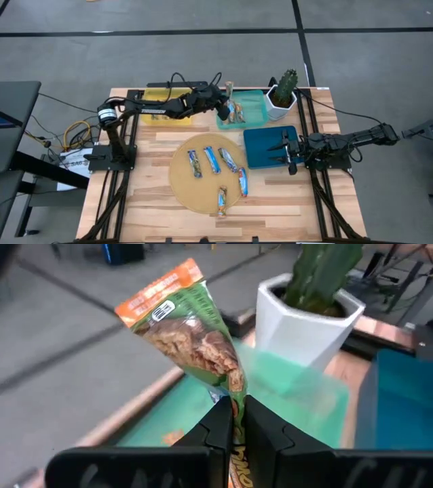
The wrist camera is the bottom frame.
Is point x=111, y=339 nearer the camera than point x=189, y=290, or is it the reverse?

point x=189, y=290

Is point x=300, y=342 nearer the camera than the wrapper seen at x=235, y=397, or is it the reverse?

the wrapper seen at x=235, y=397

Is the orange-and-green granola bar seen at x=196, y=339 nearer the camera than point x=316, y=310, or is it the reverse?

the orange-and-green granola bar seen at x=196, y=339

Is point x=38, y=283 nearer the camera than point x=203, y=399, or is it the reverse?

point x=203, y=399

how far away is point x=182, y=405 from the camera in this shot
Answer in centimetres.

about 32.3 centimetres

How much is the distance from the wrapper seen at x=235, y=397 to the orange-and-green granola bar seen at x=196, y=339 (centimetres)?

about 3.5 centimetres

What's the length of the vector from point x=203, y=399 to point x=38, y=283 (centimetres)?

about 314.5 centimetres

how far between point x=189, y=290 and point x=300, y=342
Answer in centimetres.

about 21.1 centimetres

